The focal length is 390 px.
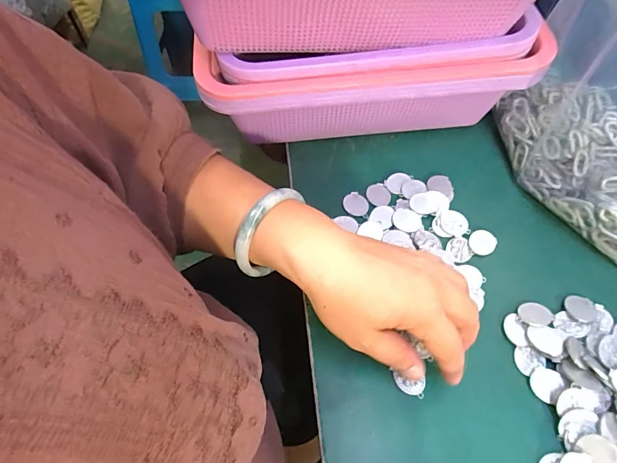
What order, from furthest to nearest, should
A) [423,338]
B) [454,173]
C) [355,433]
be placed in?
[454,173]
[355,433]
[423,338]

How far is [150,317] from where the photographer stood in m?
0.162

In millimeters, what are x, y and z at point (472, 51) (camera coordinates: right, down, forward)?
(129, -142, 312)

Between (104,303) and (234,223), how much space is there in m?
0.128

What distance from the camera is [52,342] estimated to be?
13.0cm

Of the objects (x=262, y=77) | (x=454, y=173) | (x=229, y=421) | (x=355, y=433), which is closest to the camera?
(x=229, y=421)

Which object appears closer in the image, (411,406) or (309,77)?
(411,406)

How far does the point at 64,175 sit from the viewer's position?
16.9 centimetres

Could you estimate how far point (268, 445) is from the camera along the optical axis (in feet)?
0.971

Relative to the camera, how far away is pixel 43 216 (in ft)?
0.486

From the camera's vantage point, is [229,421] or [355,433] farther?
[355,433]

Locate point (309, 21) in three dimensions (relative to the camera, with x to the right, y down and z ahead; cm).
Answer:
(0.0, -15.0, 27.8)

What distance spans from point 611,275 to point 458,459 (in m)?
0.200

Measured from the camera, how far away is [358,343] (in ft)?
0.802

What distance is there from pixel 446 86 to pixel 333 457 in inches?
11.44

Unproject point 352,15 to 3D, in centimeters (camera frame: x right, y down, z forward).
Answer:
(3.0, -15.2, 27.5)

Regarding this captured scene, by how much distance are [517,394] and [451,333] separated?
89 mm

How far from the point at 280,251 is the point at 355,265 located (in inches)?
1.85

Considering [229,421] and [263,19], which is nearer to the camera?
[229,421]

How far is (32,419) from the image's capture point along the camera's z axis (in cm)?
11.9

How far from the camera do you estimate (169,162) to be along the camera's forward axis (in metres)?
0.277

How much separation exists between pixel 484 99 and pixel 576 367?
0.764ft

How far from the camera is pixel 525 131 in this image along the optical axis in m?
0.376
